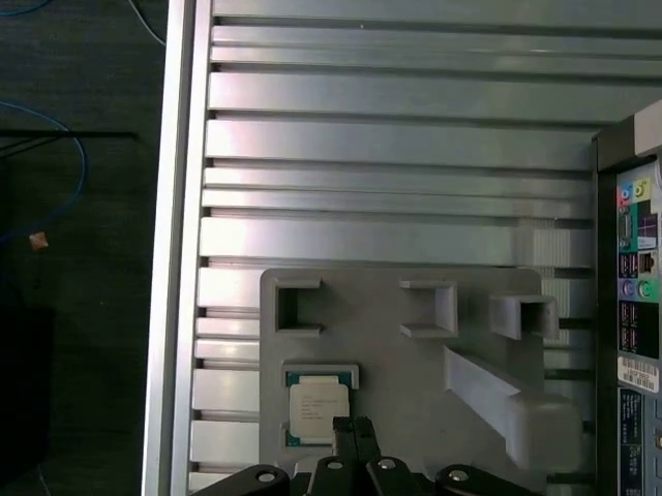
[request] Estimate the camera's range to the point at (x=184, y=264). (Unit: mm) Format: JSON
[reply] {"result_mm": 322}
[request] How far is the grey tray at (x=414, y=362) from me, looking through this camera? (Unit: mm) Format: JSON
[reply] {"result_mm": 311}
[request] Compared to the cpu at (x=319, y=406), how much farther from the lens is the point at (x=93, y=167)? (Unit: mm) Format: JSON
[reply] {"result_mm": 905}
